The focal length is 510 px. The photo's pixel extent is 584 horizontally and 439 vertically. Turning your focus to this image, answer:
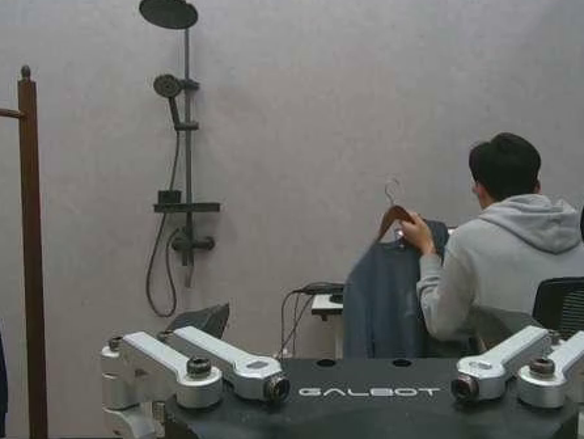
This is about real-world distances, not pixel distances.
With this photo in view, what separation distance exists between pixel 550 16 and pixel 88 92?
82.26 inches

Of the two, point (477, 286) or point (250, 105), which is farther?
point (250, 105)

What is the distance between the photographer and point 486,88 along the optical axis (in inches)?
85.59

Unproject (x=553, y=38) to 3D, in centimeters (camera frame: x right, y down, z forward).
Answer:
(114.4, -79.2, 213.3)

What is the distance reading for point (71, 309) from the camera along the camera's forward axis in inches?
94.64

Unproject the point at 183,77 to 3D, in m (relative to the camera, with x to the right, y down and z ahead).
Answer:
(-0.481, -0.637, 2.317)

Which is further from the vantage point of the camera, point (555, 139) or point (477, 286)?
point (555, 139)

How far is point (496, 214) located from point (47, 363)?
6.884 feet

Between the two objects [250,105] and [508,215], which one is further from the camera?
[250,105]

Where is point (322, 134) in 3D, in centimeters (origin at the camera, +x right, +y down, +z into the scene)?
(13.9, -37.8, 225.9)

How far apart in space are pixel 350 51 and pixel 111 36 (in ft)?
3.553

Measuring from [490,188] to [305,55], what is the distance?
1.197 meters

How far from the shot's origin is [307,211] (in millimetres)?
2277

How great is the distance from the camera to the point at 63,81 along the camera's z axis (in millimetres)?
2377

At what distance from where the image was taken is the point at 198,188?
2326 millimetres

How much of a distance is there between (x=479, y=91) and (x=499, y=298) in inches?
50.51

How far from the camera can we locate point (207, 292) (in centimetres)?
233.6

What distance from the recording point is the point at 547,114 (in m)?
2.149

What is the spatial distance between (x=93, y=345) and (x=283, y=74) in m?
1.479

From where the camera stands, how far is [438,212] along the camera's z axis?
7.242 feet

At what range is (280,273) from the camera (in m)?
2.298
